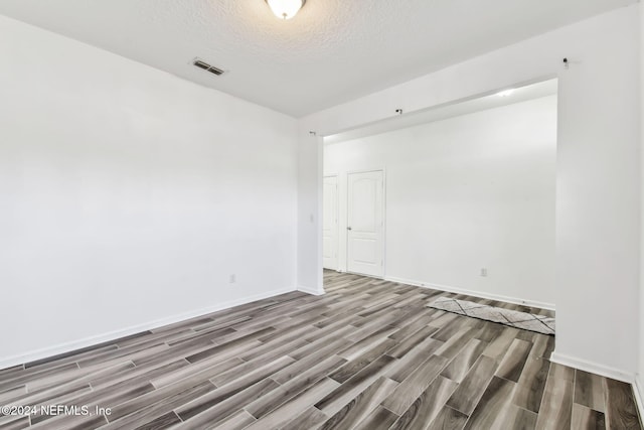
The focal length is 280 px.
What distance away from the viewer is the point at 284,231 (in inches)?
182

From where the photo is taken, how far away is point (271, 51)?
9.06 ft

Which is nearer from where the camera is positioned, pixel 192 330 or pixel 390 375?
pixel 390 375

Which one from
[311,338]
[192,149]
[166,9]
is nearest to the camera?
[166,9]

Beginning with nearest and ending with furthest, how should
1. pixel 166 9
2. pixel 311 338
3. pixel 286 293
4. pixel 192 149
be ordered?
pixel 166 9 → pixel 311 338 → pixel 192 149 → pixel 286 293

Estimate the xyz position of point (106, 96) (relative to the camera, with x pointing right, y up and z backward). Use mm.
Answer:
(-2160, 1188, -2816)

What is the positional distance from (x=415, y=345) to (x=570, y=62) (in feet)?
9.32

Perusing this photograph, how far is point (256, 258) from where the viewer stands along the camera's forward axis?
4.18 metres

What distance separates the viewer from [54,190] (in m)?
2.54

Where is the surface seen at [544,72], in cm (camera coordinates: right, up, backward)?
(197, 127, -249)

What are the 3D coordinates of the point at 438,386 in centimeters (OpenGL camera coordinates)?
(86, -127, -209)

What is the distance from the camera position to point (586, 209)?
7.54 feet

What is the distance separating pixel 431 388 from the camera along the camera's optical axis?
2.07 m

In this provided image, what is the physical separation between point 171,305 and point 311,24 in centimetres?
327

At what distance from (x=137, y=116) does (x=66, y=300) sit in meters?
1.93

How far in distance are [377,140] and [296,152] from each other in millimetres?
1818

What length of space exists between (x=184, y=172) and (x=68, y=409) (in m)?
2.36

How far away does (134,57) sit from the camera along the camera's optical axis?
9.58ft

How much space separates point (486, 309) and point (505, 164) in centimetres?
211

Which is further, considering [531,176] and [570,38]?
[531,176]

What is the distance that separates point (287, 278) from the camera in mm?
4648

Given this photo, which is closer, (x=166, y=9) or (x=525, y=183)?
(x=166, y=9)

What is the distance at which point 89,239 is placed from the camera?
2.71 m
